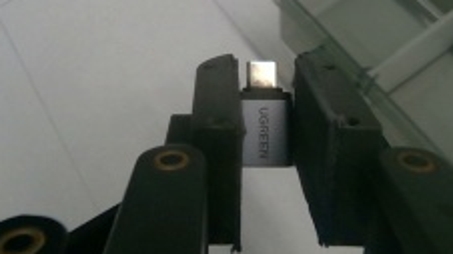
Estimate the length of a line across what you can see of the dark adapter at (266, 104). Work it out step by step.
Physical span ≈ 2.4 cm
Opposite edges: (266, 63), (266, 167)
Span in the image = 167 − 63 = 104 px
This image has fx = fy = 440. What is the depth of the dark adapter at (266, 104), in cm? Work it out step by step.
Depth = focal length × physical span / span in the image = 440 × 2.4 / 104 = 10.2 cm
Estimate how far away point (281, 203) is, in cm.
16.5
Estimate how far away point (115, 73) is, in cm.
19.8
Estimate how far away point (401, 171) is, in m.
0.068
